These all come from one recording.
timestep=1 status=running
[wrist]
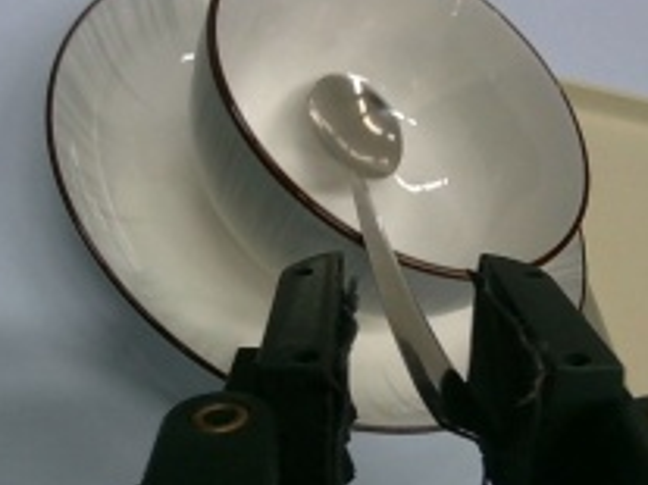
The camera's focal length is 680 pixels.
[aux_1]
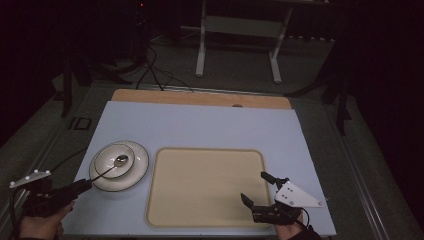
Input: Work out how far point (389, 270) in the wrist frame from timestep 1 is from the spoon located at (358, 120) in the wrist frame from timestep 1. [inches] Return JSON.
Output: {"value_in": 3.5}
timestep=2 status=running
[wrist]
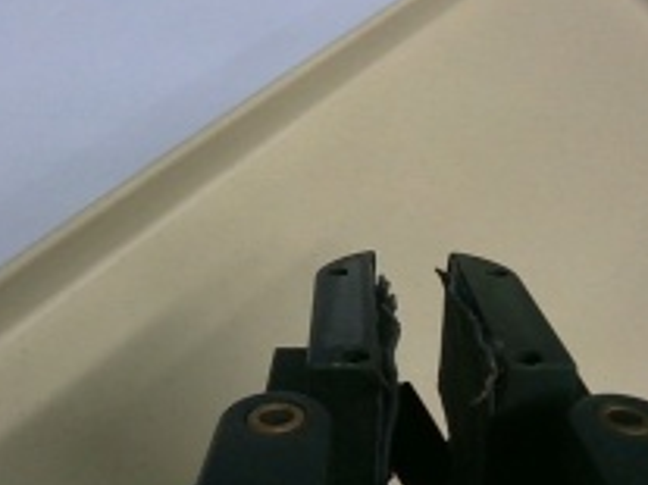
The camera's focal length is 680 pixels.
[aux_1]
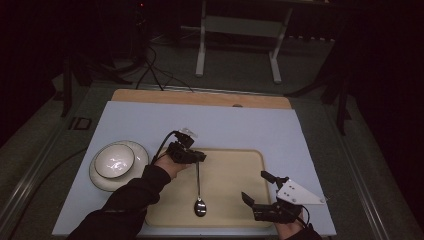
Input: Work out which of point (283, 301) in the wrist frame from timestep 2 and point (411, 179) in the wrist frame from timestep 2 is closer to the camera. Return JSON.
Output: {"value": "point (283, 301) in the wrist frame from timestep 2"}
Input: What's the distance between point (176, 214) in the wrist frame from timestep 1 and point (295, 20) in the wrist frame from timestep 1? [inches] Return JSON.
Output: {"value_in": 2.6}
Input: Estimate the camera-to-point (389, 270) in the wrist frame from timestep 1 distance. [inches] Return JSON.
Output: {"value_in": 5.1}
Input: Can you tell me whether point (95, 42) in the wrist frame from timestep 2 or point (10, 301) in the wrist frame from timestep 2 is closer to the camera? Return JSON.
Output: {"value": "point (10, 301) in the wrist frame from timestep 2"}
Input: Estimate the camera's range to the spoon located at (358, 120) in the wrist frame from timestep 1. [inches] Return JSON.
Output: {"value_in": 8.2}
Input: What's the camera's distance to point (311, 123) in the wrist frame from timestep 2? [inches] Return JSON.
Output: {"value_in": 7.6}
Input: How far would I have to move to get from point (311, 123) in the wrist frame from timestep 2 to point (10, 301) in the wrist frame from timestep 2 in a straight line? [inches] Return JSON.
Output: {"value_in": 3.6}
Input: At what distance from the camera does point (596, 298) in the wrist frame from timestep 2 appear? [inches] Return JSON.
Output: {"value_in": 7.7}
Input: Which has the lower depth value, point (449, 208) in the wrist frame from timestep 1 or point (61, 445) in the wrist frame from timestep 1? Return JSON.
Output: {"value": "point (61, 445) in the wrist frame from timestep 1"}
